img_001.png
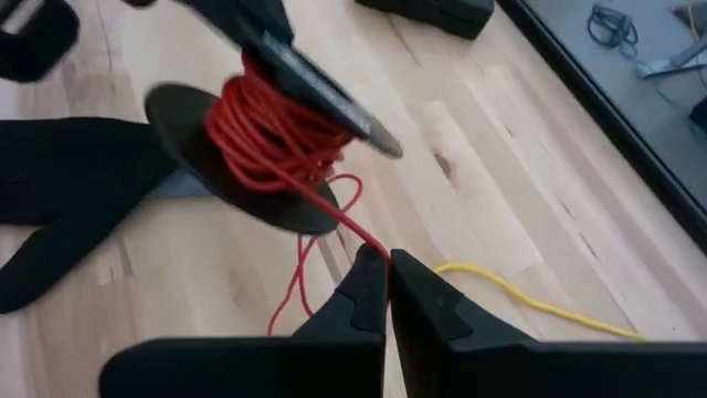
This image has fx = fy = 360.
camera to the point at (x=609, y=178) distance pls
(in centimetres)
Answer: 36.5cm
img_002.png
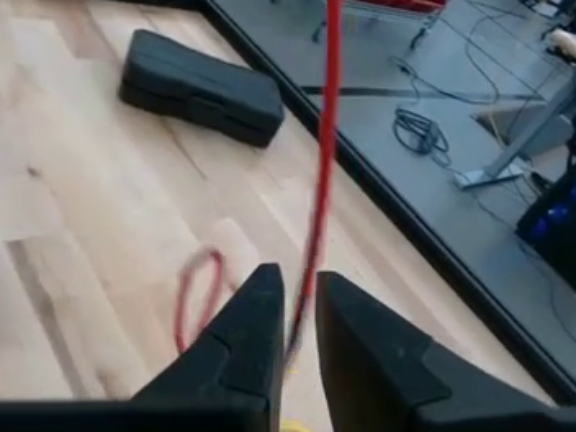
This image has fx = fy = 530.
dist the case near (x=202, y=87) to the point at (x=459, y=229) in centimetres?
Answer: 201.2cm
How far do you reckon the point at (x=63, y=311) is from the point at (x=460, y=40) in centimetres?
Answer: 496.8cm
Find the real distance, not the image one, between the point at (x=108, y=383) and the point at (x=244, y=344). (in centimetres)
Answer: 24.8cm
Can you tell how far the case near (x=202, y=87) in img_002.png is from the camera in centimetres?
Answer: 48.4cm
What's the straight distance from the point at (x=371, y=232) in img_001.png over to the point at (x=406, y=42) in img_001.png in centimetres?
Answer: 22.4cm
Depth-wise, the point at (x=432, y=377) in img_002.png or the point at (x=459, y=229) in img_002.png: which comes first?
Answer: the point at (x=432, y=377) in img_002.png
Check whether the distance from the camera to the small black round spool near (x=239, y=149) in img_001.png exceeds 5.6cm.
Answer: yes
